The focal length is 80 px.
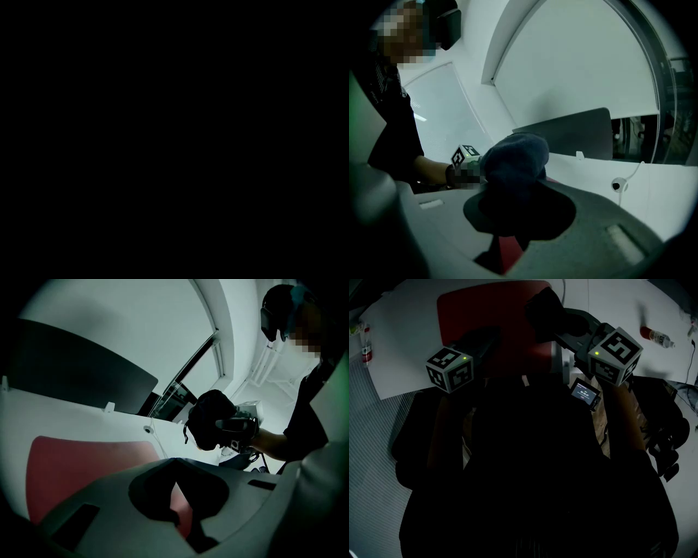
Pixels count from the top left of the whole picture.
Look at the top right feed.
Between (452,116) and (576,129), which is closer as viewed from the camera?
(576,129)

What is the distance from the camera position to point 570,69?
12.21 inches

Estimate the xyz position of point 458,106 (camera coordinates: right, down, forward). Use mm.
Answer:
(-739, -365, 771)

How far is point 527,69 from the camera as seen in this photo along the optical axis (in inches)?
19.03

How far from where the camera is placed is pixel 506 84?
73.5cm

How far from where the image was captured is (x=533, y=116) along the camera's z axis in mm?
693

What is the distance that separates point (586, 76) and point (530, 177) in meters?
0.491

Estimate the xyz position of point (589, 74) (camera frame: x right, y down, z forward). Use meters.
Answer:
(0.315, -0.302, 0.266)

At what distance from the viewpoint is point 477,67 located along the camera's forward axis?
711mm

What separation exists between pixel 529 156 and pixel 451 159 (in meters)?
0.269

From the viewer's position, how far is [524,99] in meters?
0.670

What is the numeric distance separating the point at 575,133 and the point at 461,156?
16.74 inches

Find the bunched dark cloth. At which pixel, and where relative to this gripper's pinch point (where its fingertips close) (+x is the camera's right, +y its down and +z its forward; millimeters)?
(515, 155), offset (-1, -35, -20)

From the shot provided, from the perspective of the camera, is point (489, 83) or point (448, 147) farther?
point (489, 83)

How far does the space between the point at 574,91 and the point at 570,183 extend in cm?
45.4

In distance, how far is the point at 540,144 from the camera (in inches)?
3.95

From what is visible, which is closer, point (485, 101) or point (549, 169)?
point (549, 169)

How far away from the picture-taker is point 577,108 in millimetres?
398
